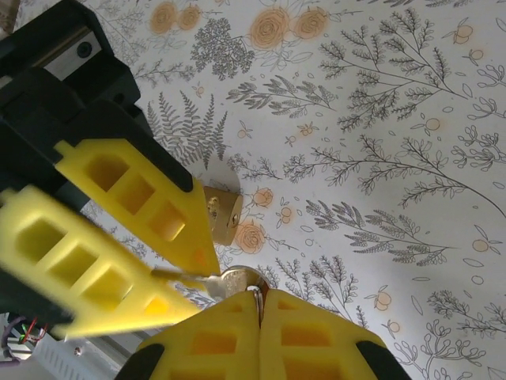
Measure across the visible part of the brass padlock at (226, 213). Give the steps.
True span ≈ 4.9 cm
Edge pixels: (222, 190), (231, 242)
Span in the image = √((231 − 222)² + (242 − 190)²) = 53 px
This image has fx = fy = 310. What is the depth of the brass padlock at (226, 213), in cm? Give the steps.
Distance from the camera = focal length × true span ÷ span in the image = 310 × 4.9 ÷ 53 = 28.7 cm
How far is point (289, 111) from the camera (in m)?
0.277
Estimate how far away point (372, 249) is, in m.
0.234
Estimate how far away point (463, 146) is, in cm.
21.4
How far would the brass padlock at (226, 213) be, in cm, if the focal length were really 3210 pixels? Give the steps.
Distance from the camera = focal length × true span ÷ span in the image = 3210 × 4.9 ÷ 53 = 296.8 cm
